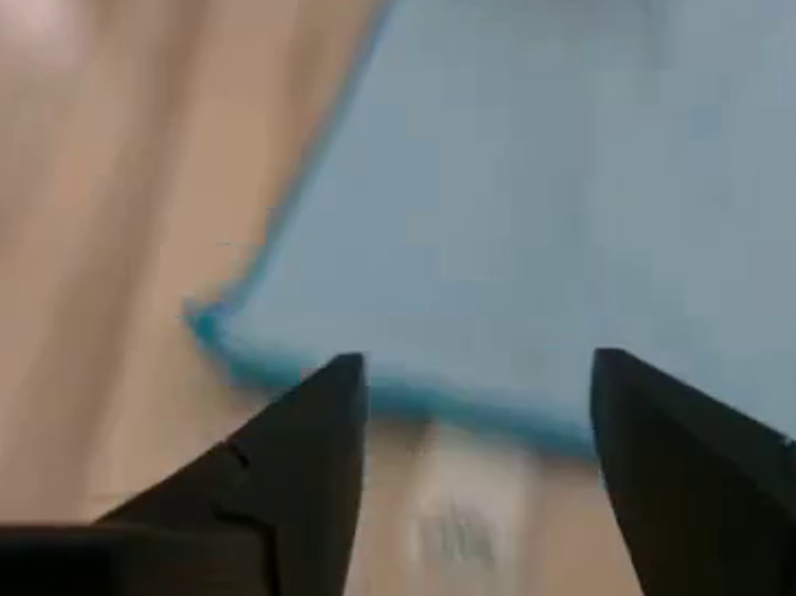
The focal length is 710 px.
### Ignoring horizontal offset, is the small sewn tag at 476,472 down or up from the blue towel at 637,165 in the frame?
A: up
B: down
B

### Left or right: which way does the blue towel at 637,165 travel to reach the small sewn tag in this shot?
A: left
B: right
A

